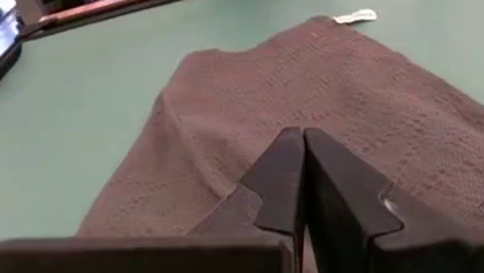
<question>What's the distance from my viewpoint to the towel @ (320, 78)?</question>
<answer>about 449 millimeters</answer>
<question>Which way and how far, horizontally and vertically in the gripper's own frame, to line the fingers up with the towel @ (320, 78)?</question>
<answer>50 millimeters to the right; 102 millimeters down</answer>
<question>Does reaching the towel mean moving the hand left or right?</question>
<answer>right</answer>
